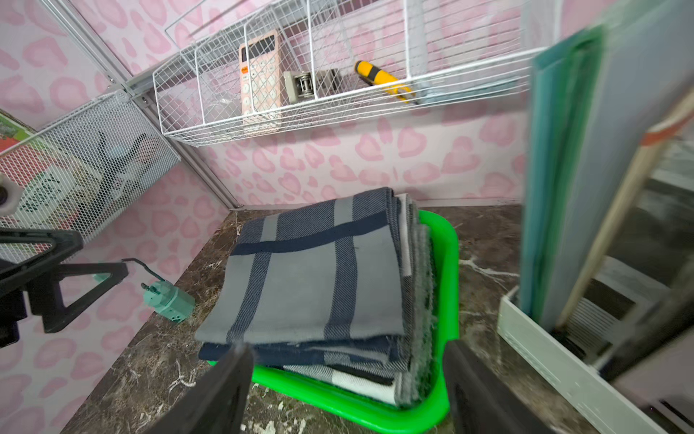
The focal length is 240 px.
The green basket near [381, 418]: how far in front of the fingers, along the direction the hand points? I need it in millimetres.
67
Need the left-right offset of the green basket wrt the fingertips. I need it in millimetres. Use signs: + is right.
35
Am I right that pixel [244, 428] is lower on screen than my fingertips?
yes
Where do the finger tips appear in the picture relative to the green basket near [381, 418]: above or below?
above
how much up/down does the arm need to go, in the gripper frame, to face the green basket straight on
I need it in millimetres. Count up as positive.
-178
